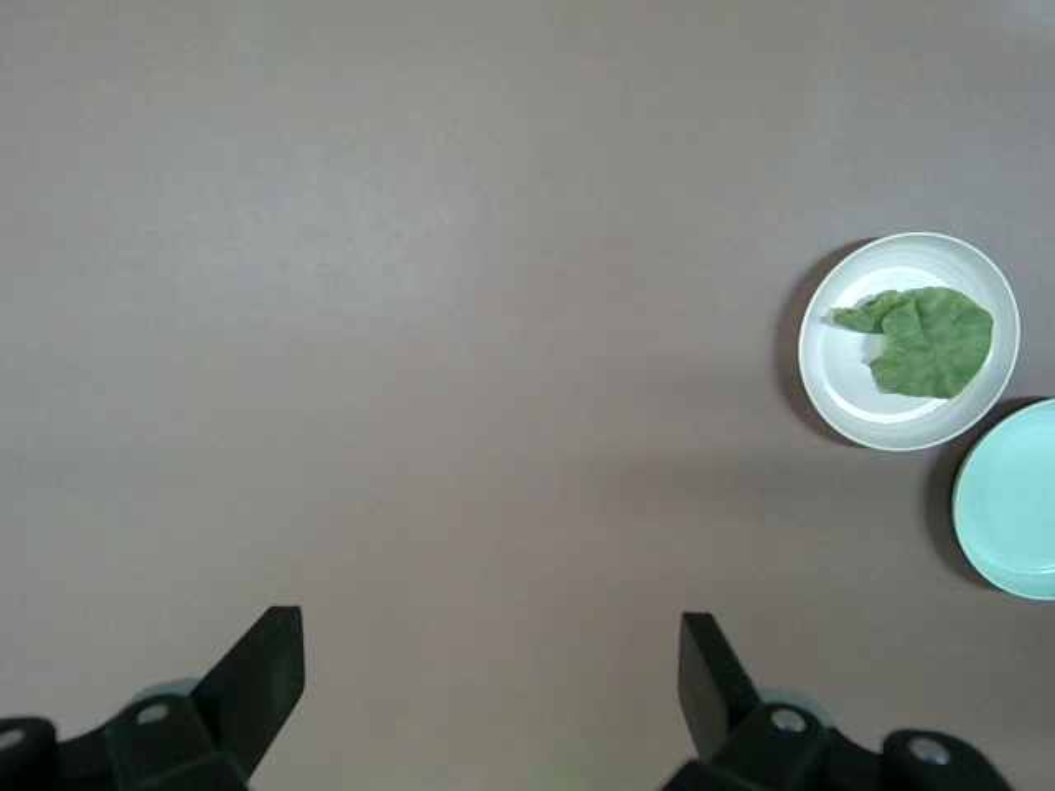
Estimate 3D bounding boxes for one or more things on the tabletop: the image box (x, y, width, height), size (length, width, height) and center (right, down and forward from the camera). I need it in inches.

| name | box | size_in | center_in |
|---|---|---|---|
| white bowl | [798, 232, 222, 220] | [7.7, 7.6, 0.8] | [13.6, -1.9, 23.0] |

